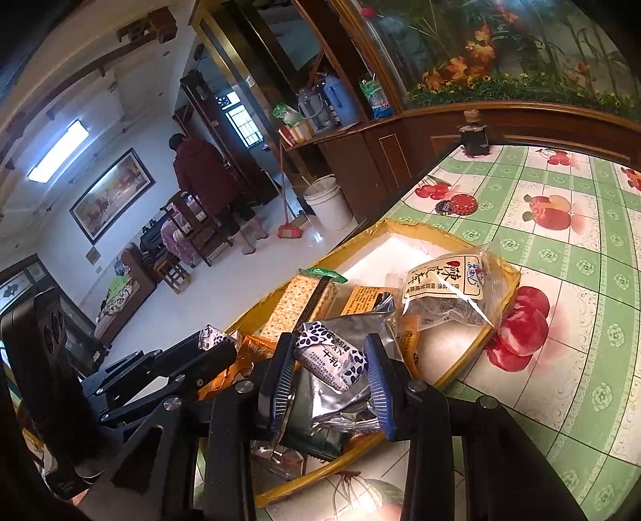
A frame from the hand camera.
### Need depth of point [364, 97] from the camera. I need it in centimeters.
~117.4 centimeters

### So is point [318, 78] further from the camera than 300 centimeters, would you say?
no

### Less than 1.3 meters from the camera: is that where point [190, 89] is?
no

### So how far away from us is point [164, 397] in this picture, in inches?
~4.1 inches

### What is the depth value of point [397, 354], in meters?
~0.139 meters

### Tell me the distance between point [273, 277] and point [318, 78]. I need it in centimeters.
~161.9 centimeters

